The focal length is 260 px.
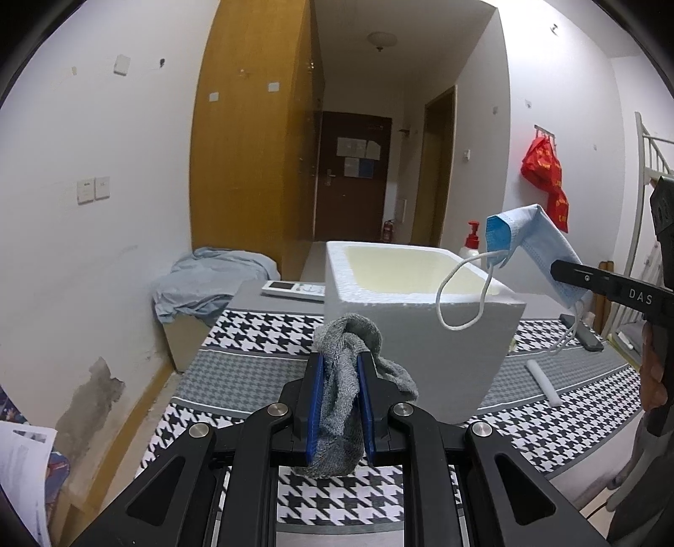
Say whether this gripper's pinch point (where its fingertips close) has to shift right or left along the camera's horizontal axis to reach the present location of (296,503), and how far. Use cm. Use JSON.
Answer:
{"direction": "left", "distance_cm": 3.7}

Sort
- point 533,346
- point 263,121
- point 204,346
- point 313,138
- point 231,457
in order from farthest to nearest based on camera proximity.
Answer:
point 313,138, point 263,121, point 533,346, point 204,346, point 231,457

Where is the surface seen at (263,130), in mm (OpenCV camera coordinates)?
(-412, -883, 1170)

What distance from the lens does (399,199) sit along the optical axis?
3.526 m

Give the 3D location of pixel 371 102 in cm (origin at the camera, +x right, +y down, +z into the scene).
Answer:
(48.7, -288.6, 312.8)

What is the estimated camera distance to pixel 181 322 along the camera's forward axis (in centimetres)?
104.7

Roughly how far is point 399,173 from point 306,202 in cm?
174.5

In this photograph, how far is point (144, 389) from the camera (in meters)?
0.933

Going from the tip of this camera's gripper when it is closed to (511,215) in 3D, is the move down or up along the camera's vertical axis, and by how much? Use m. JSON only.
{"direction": "up", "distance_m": 0.090}

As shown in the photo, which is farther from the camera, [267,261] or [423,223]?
[423,223]

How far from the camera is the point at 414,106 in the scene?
2674 millimetres

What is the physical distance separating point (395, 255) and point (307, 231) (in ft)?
9.076

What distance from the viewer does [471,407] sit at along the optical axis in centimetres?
23.6

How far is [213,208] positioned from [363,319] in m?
1.511

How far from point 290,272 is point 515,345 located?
160.2cm

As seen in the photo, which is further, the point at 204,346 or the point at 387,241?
the point at 387,241

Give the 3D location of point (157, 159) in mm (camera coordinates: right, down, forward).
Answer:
(-880, -646, 900)

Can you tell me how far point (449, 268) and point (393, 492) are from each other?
0.266 m

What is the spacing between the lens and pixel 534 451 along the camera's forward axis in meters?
0.199

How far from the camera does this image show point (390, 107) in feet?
10.353

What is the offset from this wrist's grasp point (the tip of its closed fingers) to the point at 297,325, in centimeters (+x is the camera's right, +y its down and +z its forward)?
(-7.2, 2.2, 31.1)

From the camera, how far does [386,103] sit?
123.08 inches

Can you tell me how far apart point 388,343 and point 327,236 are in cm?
395.0

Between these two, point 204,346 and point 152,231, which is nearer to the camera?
point 204,346

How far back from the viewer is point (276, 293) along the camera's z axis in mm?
531

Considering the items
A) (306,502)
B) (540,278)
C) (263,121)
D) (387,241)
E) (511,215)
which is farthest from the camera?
(387,241)

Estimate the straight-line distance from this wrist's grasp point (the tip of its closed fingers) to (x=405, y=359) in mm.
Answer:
86
